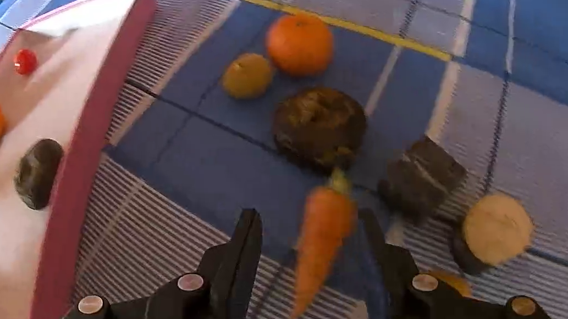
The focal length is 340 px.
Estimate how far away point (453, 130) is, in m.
0.181
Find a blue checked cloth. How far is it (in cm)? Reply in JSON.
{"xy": [458, 43], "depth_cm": 21.7}
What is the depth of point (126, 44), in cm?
22.3
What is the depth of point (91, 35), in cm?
26.6
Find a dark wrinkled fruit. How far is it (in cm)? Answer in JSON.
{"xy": [37, 167], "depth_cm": 15.5}
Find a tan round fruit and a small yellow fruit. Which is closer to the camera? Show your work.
Tan round fruit: at (498, 229), depth ~ 12.5 cm
Small yellow fruit: at (248, 75), depth ~ 19.1 cm
Compare the depths: 12.5 < 19.1
Answer: tan round fruit
